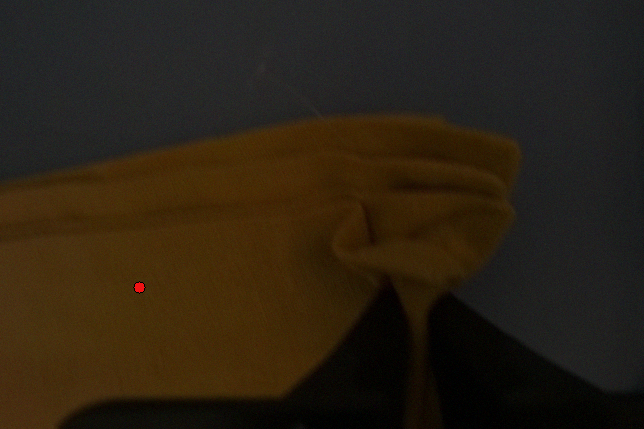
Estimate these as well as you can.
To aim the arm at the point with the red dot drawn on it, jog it three inches to the left and zero inches up.
